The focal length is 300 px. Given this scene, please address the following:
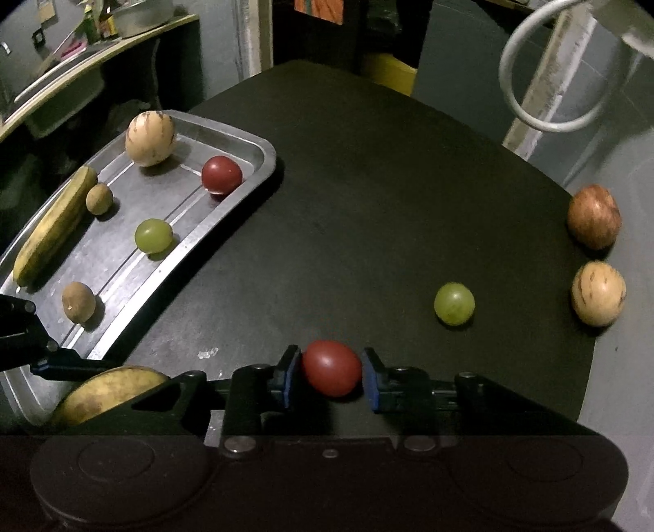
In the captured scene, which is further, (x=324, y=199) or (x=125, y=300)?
(x=324, y=199)

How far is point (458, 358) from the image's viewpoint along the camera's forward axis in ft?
0.590

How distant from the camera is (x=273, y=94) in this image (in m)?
0.314

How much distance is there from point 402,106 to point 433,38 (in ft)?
2.320

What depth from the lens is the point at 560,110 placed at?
375mm

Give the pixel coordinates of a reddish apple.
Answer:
(594,216)

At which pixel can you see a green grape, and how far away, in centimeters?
(454, 304), 17.6 centimeters

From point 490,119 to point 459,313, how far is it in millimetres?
946

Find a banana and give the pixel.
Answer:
(53,229)

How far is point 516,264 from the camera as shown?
218mm

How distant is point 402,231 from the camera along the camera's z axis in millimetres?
224

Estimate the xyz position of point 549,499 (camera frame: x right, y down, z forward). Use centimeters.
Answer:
(3.6, 3.6, 3.1)

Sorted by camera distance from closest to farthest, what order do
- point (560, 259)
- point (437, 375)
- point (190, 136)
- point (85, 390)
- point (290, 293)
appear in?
point (85, 390) < point (437, 375) < point (290, 293) < point (560, 259) < point (190, 136)

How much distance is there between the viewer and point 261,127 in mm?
279

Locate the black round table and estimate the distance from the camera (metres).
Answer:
(368, 184), 0.245 metres

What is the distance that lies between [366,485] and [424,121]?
0.352 meters

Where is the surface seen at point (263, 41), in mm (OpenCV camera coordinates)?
(-193, -691, 659)

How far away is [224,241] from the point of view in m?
0.211

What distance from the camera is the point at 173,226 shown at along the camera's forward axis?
0.704 ft

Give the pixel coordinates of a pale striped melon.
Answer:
(598,293)

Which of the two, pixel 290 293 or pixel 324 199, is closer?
pixel 290 293

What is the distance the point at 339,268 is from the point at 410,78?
148.2 centimetres

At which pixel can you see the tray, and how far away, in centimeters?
[245, 180], 21.9 centimeters
